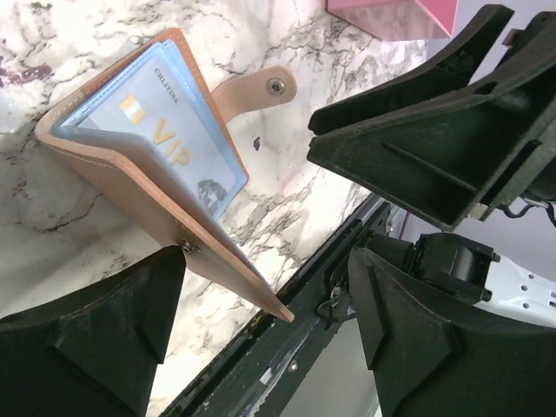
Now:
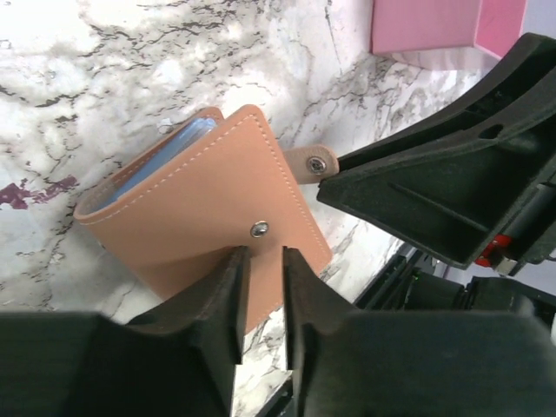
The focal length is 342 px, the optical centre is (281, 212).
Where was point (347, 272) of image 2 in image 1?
[307, 221]
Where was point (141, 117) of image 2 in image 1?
[113, 22]
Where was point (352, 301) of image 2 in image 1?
[313, 253]
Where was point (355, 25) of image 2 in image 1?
out of view
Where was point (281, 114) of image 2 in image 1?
[244, 51]
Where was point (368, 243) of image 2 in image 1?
[326, 197]
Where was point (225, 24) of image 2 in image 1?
out of view
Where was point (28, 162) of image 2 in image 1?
[4, 40]
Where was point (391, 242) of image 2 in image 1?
[348, 202]
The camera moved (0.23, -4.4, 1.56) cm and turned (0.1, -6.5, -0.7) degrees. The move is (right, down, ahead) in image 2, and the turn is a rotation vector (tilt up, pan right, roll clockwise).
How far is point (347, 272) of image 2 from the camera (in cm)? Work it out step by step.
Match in image 1: (307, 221)
Lens distortion: small
With the camera's turn undone = (307, 221) rotated by (-0.1, 6.5, 0.7) degrees = (346, 222)
Disparity in y = 222 − 272 = -50 px
Pixels from centre = 222 − 212 = 10 px
Depth = (focal length × move down − pixels from centre × move ahead) / disparity = (342 × (-4.4) − 10 × 1.56) / (-50) = (-1504.8 − 15.6) / (-50) = -1520.4 / (-50) = 30.4 cm
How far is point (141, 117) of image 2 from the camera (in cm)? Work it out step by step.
Match in image 1: (113, 22)
Lens distortion: small
With the camera's turn undone = (113, 22) rotated by (-0.1, 6.5, 0.7) degrees = (161, 30)
Disparity in y = 30 − 117 = -87 px
Pixels from centre = 30 − 212 = -182 px
Depth = (focal length × move down − pixels from centre × move ahead) / disparity = (342 × (-4.4) − (-182) × 1.56) / (-87) = (-1504.8 − (-283.92)) / (-87) = -1220.88 / (-87) = 14.0 cm
